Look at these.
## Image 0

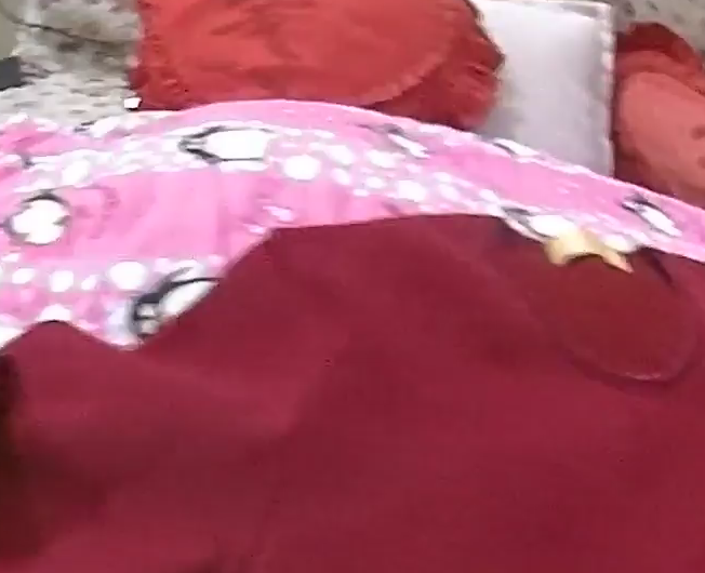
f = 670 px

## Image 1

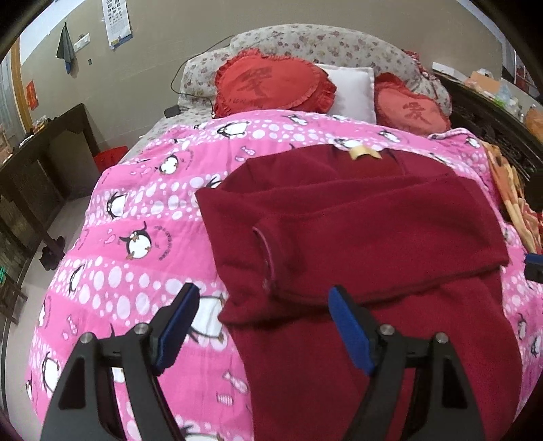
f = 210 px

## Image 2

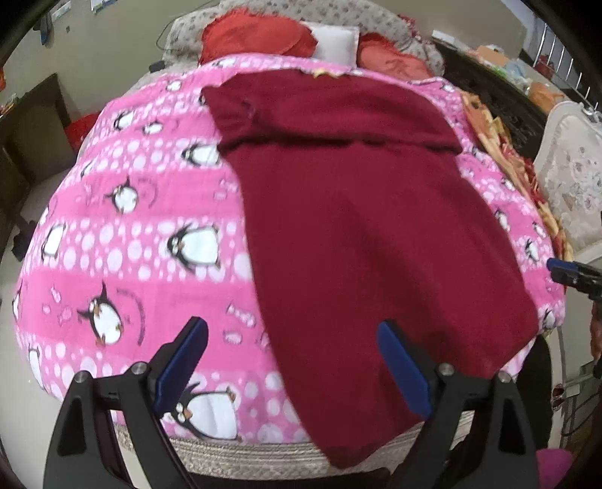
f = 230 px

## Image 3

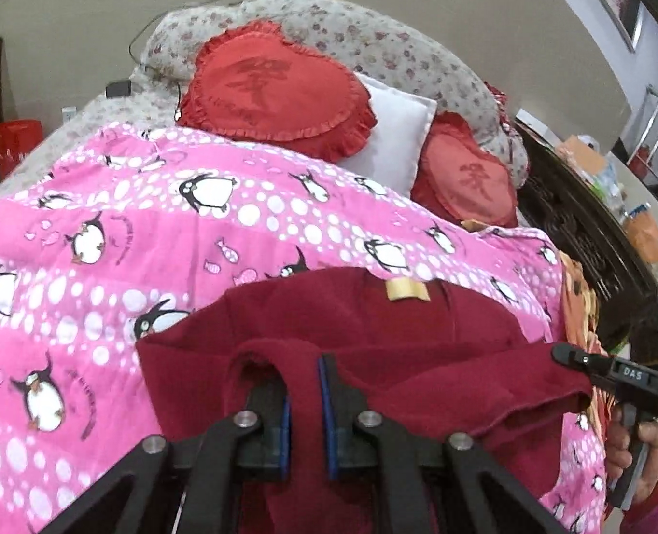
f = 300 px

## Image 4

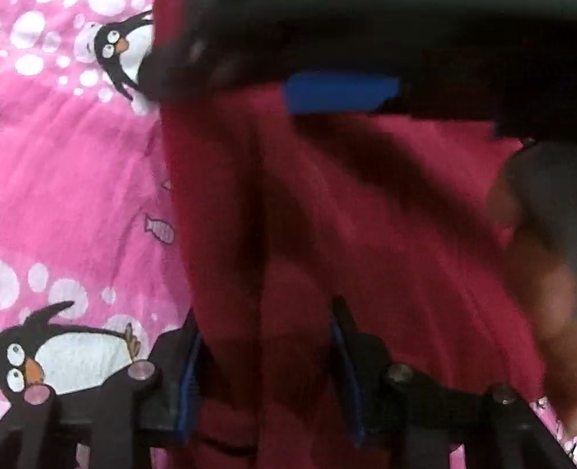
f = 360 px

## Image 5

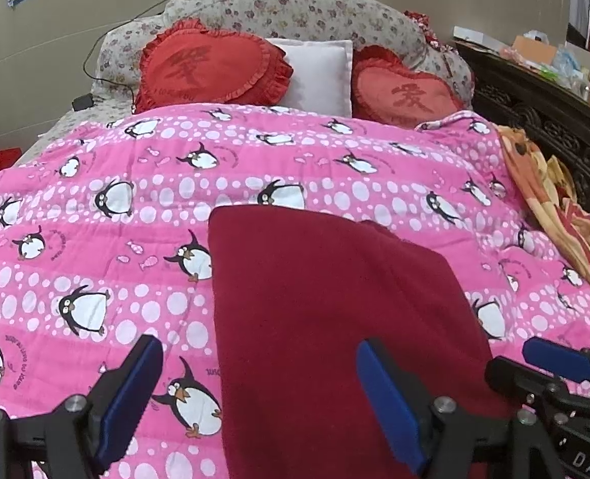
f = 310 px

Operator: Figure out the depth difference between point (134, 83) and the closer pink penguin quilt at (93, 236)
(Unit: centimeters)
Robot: 48.5 cm
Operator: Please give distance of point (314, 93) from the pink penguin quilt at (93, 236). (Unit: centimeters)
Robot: 66.5 cm
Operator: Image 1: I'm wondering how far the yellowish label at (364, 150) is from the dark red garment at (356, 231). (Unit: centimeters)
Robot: 12.4 cm
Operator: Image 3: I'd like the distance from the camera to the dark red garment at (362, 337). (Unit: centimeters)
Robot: 22.0 cm
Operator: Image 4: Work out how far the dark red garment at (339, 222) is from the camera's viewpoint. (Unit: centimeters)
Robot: 14.5 cm
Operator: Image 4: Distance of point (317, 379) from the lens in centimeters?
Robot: 10.4 cm
